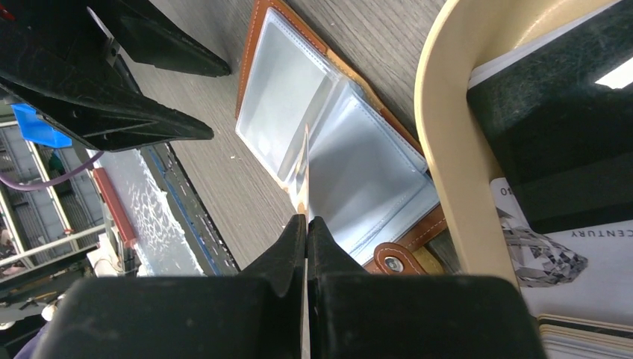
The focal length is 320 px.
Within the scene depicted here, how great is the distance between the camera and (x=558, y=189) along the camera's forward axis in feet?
0.320

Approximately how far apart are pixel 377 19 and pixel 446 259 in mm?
113

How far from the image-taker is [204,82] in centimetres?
27.8

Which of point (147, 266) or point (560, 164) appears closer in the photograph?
point (560, 164)

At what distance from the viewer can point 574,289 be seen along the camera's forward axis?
10.4cm

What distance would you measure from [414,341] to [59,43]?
0.239 m

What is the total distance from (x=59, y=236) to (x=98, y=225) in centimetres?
40.2

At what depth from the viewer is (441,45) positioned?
8.7 cm

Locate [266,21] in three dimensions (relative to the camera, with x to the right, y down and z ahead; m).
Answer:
(-0.025, -0.089, 0.176)

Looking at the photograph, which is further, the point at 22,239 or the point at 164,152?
the point at 22,239

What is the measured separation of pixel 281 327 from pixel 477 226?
0.264 feet

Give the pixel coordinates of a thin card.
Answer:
(304,173)

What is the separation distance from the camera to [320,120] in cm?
17.0

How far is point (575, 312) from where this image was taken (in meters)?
0.106

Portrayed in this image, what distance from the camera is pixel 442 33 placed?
0.084 meters

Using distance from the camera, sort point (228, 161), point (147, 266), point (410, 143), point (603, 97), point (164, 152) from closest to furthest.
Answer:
point (603, 97) < point (410, 143) < point (228, 161) < point (164, 152) < point (147, 266)

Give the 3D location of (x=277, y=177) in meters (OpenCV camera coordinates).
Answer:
(-0.024, -0.004, 0.217)

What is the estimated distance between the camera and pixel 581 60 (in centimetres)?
8.5
